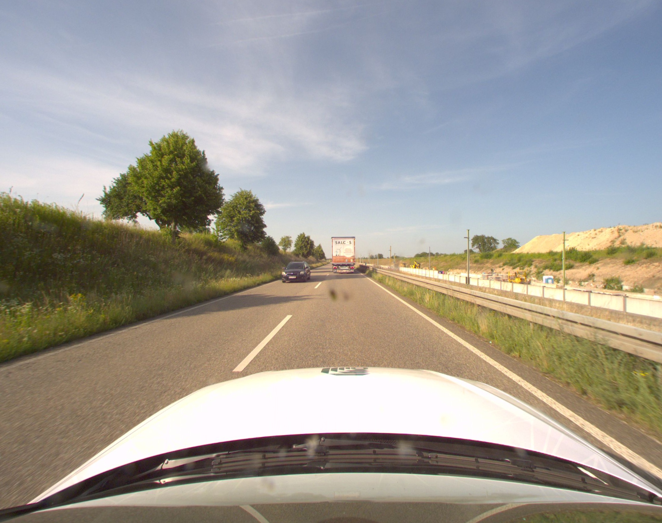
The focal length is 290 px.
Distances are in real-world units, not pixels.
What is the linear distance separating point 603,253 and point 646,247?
23.6ft

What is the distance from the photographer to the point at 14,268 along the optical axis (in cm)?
901

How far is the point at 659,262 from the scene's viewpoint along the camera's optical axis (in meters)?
41.2

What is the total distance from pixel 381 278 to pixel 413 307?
1023 centimetres

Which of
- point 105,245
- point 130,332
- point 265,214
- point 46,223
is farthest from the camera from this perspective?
point 265,214

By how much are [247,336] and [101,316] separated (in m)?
3.96

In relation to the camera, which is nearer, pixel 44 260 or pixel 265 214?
pixel 44 260

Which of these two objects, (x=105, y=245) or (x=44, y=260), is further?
(x=105, y=245)

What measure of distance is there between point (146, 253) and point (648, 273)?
6154cm

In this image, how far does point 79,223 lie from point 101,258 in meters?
3.72

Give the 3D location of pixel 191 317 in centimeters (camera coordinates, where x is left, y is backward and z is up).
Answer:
(406, -847, -160)

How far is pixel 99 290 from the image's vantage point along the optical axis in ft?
36.1

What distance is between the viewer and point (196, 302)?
11.1 m

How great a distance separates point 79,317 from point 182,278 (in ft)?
32.3

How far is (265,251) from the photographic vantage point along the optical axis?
156 feet

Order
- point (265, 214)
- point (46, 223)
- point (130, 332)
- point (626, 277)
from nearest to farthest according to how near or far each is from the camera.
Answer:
point (130, 332) < point (46, 223) < point (265, 214) < point (626, 277)

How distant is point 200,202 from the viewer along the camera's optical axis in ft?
64.5

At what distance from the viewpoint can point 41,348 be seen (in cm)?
552

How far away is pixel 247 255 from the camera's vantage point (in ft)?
114

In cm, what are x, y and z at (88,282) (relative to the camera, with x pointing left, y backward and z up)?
(921, -1119, -78)

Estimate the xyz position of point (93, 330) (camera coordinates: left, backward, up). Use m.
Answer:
(5.32, -6.61, -1.52)

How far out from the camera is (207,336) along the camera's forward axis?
618 cm

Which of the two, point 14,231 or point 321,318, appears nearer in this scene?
point 321,318
